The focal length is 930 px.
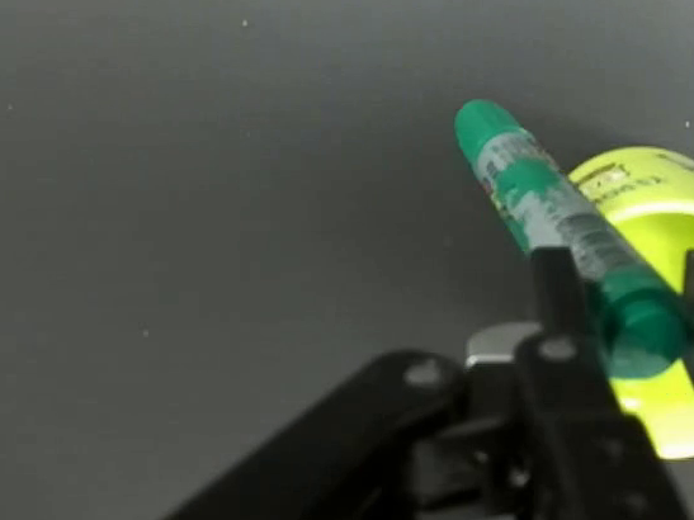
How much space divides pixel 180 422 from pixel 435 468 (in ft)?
1.119

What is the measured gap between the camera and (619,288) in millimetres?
160

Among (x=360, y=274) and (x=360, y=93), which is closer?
(x=360, y=93)

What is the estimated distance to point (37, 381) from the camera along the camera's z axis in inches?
17.89

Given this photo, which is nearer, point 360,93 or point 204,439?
point 360,93

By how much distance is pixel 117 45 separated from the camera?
1.294 ft

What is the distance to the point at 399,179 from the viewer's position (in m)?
0.386

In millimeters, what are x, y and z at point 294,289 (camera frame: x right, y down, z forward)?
(-22, 13, 412)

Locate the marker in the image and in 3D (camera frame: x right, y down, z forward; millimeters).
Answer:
(539, 194), at (47, -16, 221)

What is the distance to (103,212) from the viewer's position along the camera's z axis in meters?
0.420

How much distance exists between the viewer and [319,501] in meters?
0.100

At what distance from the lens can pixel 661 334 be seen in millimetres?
156

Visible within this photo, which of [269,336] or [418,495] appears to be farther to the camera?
[269,336]

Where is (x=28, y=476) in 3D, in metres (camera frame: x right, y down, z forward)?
(-0.148, 0.102, 0.472)

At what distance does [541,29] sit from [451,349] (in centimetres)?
14.2

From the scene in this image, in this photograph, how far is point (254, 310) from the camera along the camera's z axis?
0.419m

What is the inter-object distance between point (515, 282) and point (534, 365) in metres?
0.269

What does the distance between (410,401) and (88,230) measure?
33.2 cm
